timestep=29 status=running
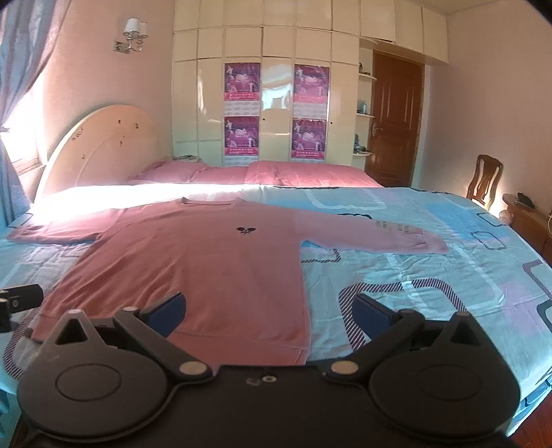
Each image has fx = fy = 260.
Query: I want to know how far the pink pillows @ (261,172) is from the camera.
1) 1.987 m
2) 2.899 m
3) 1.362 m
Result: 1)
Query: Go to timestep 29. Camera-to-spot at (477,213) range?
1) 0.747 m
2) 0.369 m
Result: 1)
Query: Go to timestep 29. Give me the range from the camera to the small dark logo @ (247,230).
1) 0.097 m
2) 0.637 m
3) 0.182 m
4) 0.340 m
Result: 2)
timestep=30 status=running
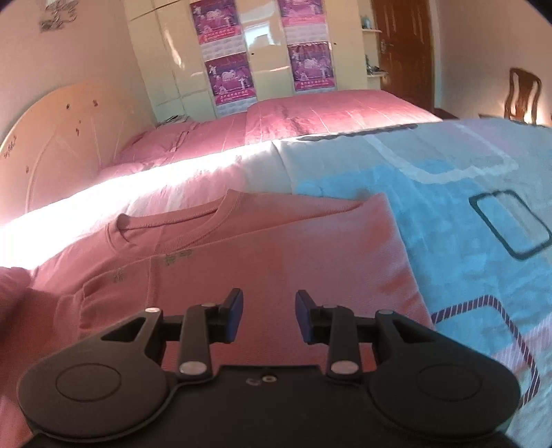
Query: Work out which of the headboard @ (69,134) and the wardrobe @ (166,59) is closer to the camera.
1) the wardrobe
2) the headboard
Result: 2)
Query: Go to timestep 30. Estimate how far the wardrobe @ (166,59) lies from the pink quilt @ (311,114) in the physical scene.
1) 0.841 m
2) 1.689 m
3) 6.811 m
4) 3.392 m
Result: 2)
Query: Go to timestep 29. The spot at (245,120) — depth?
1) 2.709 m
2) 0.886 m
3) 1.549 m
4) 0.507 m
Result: 1)
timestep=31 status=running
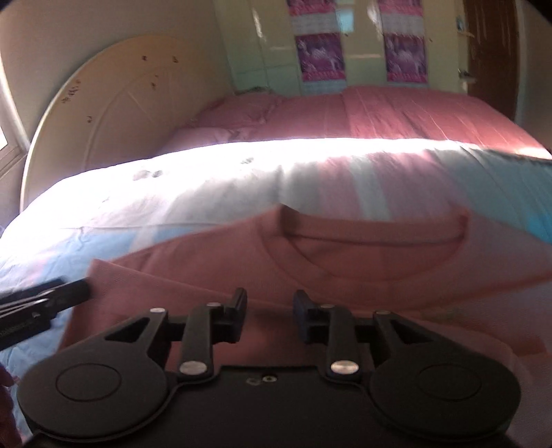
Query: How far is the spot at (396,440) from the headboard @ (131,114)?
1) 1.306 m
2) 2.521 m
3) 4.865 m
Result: 1)
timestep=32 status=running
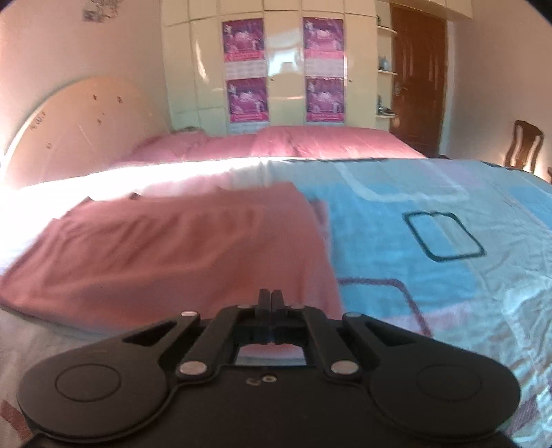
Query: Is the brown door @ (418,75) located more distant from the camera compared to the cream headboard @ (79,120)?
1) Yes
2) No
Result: 1)
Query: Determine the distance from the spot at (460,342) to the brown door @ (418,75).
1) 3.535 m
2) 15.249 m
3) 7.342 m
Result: 1)
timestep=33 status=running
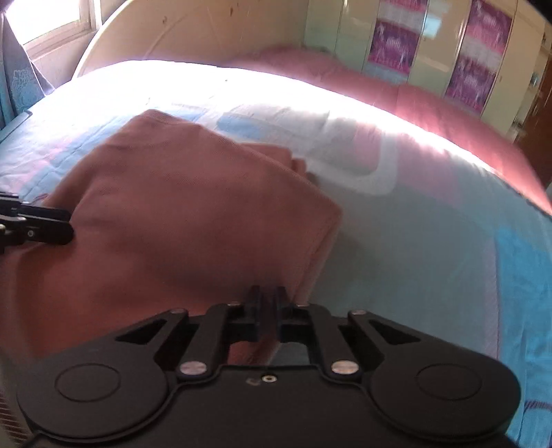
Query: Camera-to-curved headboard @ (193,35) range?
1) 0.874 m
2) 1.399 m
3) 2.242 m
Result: 1)
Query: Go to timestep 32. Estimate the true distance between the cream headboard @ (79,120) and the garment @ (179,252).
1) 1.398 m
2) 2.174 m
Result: 1)
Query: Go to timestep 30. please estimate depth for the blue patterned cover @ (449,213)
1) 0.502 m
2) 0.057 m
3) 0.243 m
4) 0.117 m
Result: 3)
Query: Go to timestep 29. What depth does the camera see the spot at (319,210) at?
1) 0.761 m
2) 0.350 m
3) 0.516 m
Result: 1)
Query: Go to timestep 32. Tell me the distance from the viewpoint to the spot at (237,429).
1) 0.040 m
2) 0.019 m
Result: 1)
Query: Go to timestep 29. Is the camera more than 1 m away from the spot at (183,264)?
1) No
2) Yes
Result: 1)
